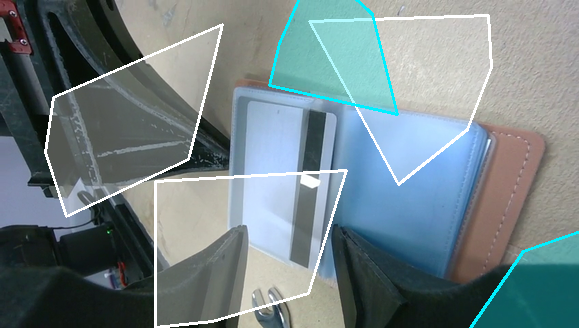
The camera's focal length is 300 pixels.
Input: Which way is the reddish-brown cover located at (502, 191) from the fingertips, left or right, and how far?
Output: 7.8 cm right.
